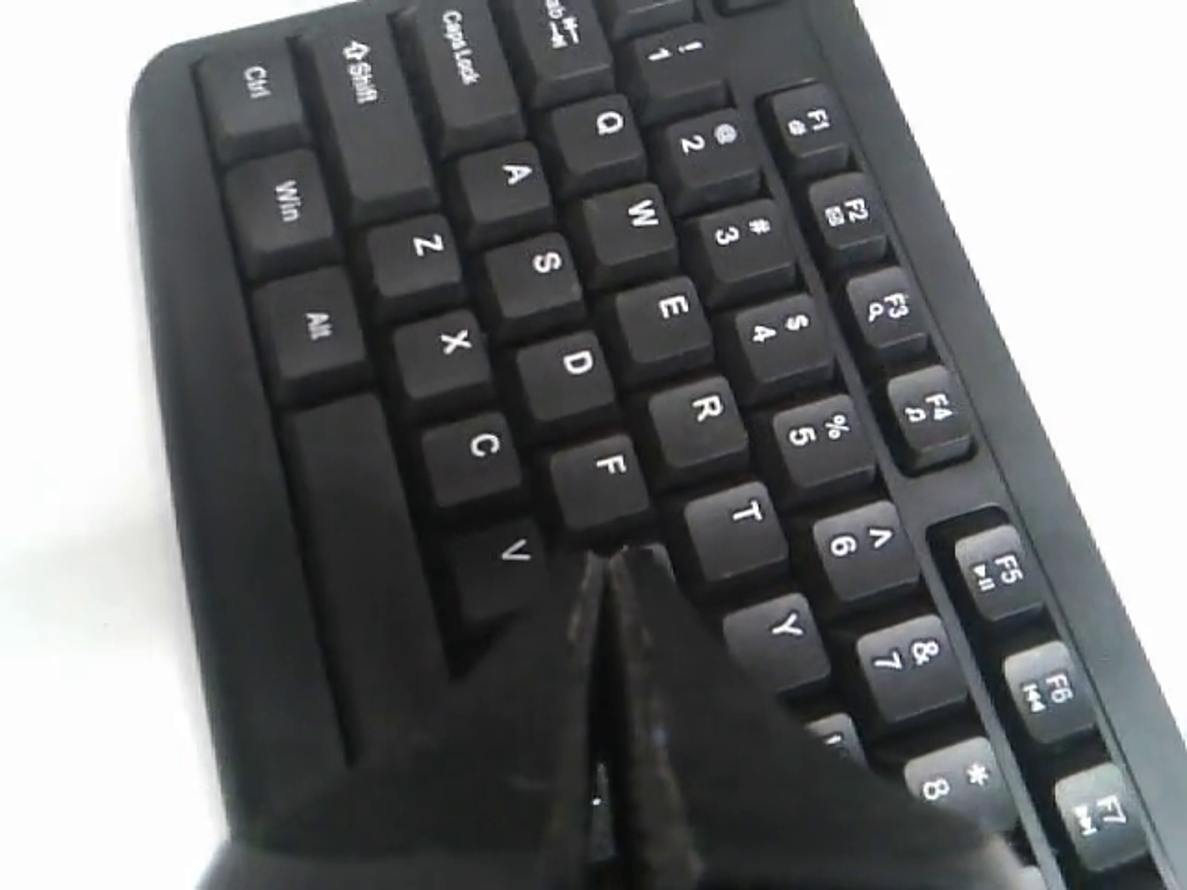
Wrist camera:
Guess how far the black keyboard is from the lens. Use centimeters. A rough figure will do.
about 16 centimetres
